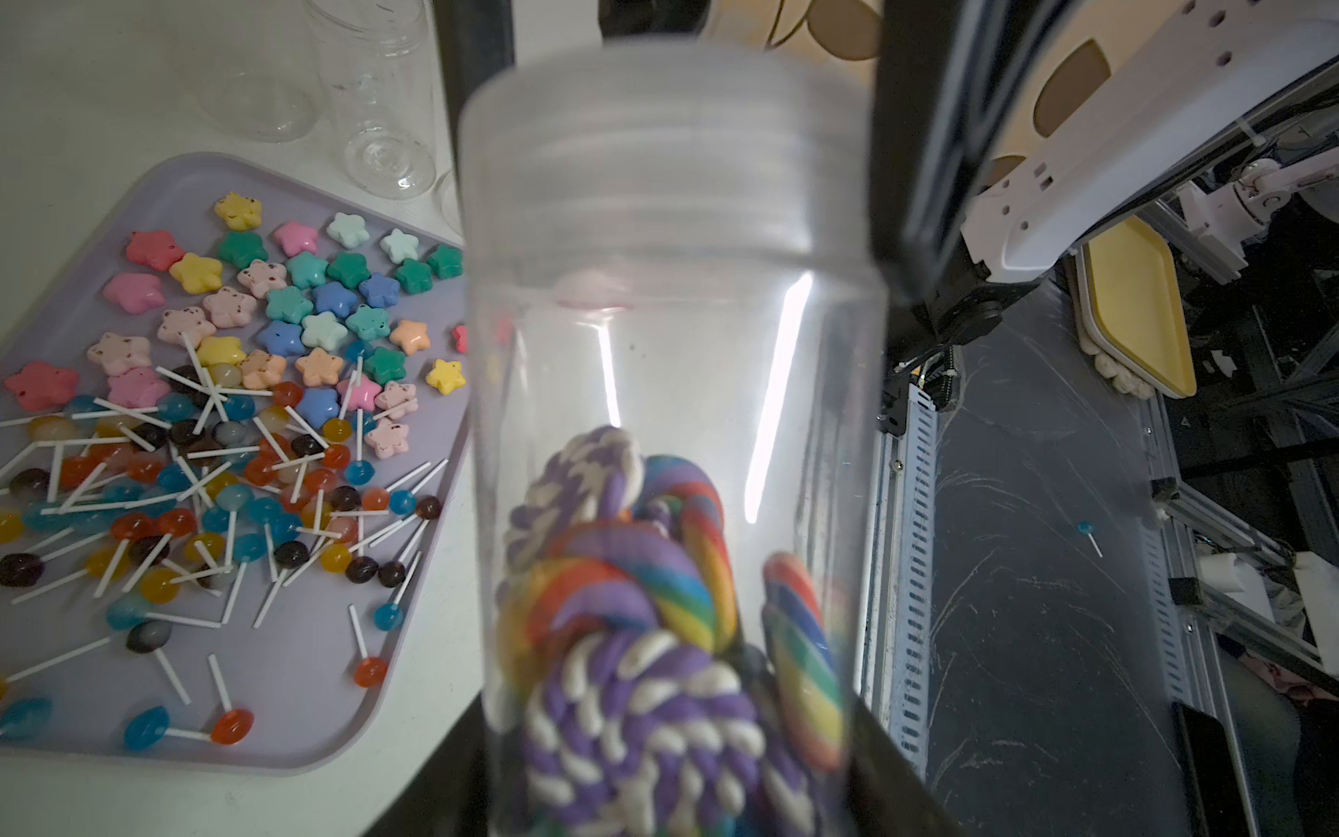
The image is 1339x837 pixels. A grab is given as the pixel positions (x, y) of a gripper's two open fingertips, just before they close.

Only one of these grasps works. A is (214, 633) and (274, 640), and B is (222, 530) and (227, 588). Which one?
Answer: B

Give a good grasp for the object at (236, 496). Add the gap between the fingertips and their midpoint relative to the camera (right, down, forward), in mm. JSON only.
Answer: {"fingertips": [[198, 529], [255, 539]], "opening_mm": 25, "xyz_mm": [-227, 57, 240]}

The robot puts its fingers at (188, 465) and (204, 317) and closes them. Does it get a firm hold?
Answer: No

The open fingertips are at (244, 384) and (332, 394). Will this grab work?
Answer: No

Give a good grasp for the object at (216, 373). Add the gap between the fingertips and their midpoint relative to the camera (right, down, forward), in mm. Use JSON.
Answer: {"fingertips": [[157, 376], [248, 395]], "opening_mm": 40, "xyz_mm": [-256, -16, 257]}

